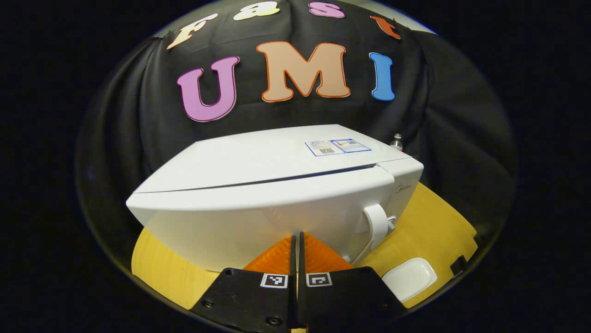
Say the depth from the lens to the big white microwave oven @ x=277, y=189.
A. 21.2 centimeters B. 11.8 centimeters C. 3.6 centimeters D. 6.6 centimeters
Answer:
B
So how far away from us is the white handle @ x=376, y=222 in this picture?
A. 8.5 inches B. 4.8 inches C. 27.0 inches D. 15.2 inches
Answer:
B
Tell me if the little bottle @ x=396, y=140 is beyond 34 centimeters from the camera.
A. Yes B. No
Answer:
A
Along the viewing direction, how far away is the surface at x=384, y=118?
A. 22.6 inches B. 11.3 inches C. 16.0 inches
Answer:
A
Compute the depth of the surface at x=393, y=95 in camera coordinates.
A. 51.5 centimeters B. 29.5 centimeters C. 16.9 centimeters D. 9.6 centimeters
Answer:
A
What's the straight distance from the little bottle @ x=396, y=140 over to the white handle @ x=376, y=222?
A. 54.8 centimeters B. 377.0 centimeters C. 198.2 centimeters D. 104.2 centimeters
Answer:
A
